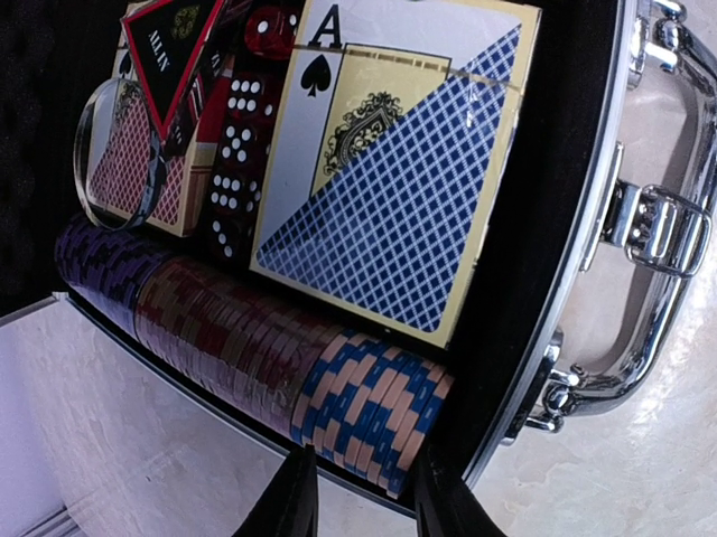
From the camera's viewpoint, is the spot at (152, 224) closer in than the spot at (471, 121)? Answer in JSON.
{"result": false}

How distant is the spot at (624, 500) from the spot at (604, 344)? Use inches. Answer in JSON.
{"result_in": 2.7}

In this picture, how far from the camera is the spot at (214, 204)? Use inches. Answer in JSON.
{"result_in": 5.0}

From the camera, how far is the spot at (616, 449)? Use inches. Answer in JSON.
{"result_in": 4.2}

